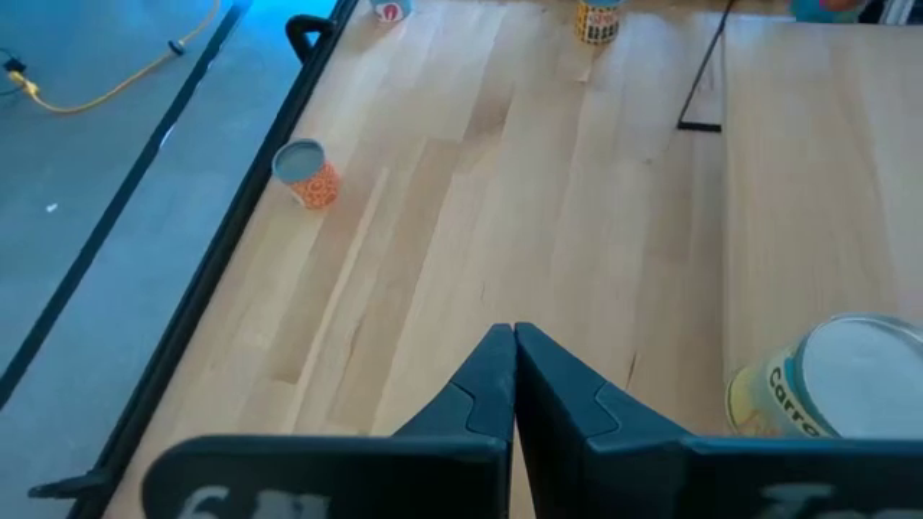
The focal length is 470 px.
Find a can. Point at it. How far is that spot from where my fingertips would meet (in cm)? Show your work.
Where the fingertips would meet: at (509, 345), depth ≈ 11.0 cm
Can: at (303, 167), depth ≈ 54.8 cm
Ahead = object depth - fingertip depth = 54.8 - 11.0 = 43.8 cm
Right of the fingertips ≈ -20.1 cm
Down from the fingertips ≈ -13.2 cm
Total distance = sqrt(ahead^2 + right^2 + down^2) = sqrt(43.8^2 + (-20.1)^2 + (-13.2)^2) = 50.0 cm
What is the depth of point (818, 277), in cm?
32.4
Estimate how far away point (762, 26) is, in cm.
43.0
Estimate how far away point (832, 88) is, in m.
0.39
